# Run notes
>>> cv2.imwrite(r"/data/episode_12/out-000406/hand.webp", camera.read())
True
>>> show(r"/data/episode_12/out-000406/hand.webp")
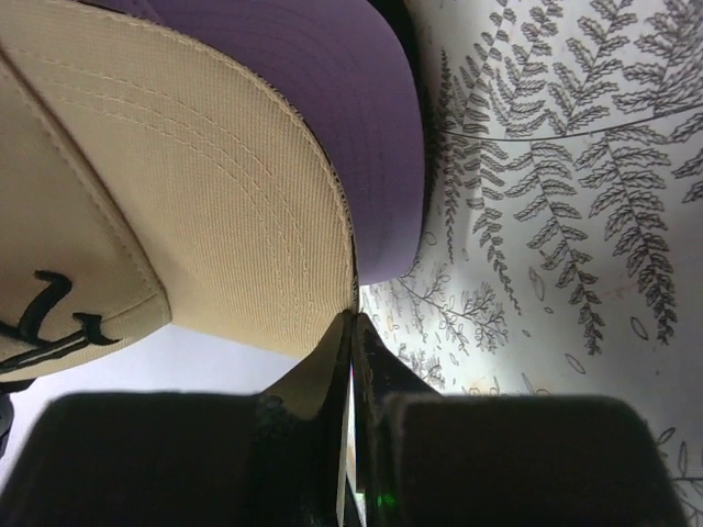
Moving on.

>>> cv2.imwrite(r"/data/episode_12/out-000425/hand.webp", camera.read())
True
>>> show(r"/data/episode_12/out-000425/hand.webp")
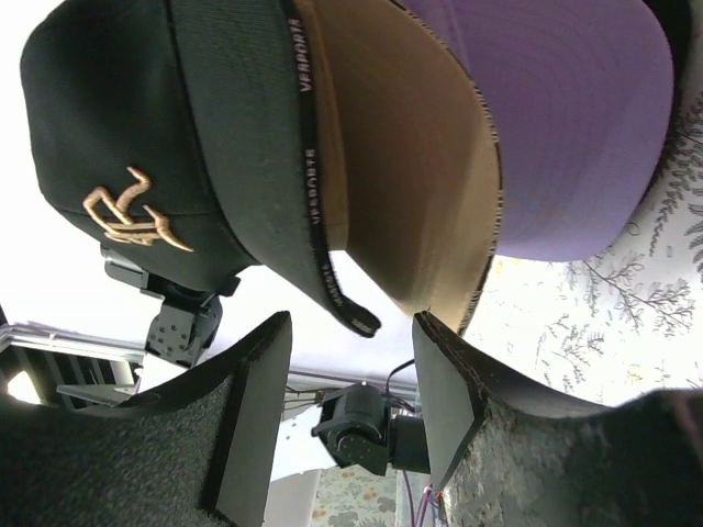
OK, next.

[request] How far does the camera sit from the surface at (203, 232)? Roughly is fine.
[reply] 21cm
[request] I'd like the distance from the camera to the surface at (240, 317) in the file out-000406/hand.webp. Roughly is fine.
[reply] 21cm
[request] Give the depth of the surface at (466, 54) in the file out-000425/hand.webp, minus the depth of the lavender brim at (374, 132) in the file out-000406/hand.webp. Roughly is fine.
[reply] 3cm
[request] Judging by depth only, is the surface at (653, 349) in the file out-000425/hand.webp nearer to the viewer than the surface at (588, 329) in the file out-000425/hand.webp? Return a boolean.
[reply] true
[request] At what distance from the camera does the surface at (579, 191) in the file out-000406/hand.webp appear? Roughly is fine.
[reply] 10cm
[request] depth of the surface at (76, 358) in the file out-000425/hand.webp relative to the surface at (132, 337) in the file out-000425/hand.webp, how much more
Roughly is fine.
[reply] 194cm
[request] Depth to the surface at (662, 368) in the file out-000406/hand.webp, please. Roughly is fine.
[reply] 8cm
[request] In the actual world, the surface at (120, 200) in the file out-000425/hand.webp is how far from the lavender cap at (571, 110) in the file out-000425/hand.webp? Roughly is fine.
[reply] 21cm
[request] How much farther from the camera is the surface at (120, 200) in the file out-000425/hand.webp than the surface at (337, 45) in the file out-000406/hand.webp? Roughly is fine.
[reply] 6cm
